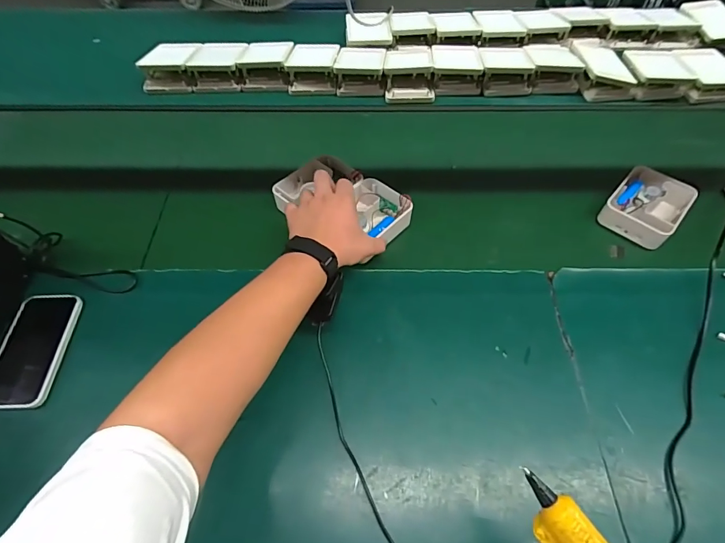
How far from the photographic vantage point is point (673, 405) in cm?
47.6

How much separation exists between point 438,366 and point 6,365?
566mm

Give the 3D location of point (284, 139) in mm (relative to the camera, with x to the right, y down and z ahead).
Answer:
(-256, -434, 1318)

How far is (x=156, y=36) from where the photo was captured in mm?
1039

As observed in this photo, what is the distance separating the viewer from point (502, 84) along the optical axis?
2.741 ft

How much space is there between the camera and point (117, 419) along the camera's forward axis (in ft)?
0.998

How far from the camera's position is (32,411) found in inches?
18.73

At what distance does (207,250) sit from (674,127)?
982mm

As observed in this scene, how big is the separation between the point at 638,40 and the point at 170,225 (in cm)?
111.4

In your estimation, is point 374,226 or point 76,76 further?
point 76,76

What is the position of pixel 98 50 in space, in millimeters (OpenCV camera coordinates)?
(-629, -528, 957)

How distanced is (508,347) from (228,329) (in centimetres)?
35.3

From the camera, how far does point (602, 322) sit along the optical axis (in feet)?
1.756

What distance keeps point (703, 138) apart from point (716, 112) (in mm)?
52

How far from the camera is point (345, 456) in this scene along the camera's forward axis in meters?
0.446

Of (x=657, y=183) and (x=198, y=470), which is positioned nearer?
(x=198, y=470)

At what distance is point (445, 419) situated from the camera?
47.1 cm

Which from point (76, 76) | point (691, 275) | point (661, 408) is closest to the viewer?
point (661, 408)

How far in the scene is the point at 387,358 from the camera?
0.516 m

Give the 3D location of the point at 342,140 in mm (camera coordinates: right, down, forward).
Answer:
(-70, -447, 1365)

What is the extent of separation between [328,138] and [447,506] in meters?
1.188

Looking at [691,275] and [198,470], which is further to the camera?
[691,275]

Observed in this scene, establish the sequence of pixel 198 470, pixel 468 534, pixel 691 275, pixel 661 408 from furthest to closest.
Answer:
pixel 691 275, pixel 661 408, pixel 468 534, pixel 198 470
